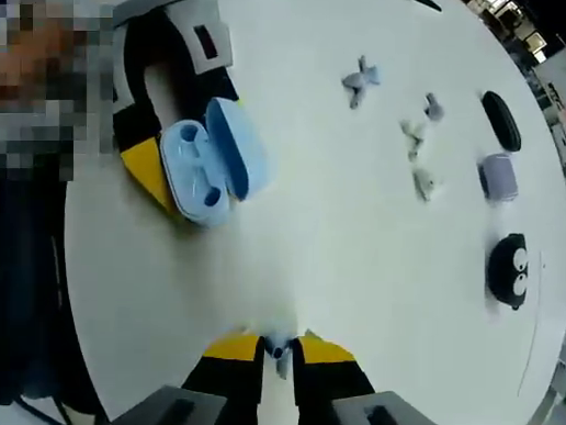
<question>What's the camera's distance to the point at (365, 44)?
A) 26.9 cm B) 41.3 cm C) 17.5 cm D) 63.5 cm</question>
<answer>C)</answer>
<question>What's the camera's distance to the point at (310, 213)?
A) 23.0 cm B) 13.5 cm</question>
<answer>B)</answer>
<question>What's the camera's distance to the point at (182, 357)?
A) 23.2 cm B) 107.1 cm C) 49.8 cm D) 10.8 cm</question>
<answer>D)</answer>
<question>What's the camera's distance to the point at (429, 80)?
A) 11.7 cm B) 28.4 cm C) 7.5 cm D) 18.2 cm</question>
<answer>D)</answer>
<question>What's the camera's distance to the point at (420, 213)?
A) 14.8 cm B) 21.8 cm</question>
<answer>A)</answer>
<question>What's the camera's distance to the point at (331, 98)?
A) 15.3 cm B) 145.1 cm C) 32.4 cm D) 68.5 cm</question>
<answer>A)</answer>
